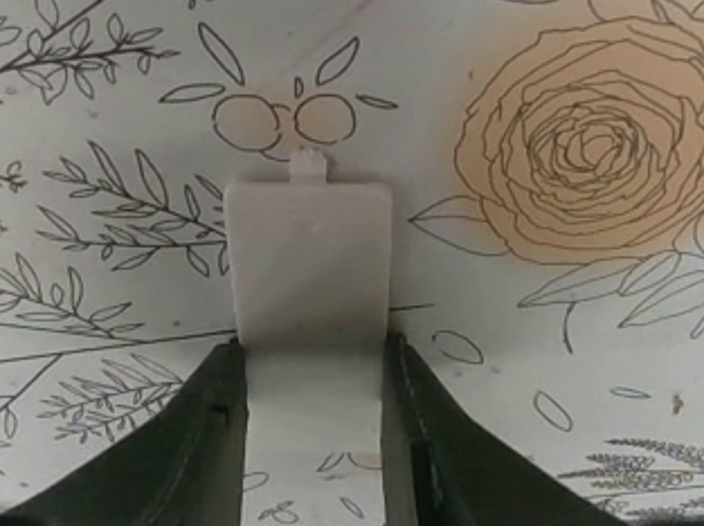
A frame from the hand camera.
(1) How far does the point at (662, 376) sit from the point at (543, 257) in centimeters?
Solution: A straight line from the point at (543, 257) to the point at (662, 376) would be 3.6 cm long.
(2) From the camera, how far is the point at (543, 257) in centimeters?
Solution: The camera sees the point at (543, 257) at a depth of 13.4 cm.
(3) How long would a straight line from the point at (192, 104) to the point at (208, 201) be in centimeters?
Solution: The 3D distance between the point at (192, 104) and the point at (208, 201) comes to 1.7 cm.
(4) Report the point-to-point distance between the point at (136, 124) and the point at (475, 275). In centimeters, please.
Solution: Between the point at (136, 124) and the point at (475, 275), the distance is 5.6 cm.
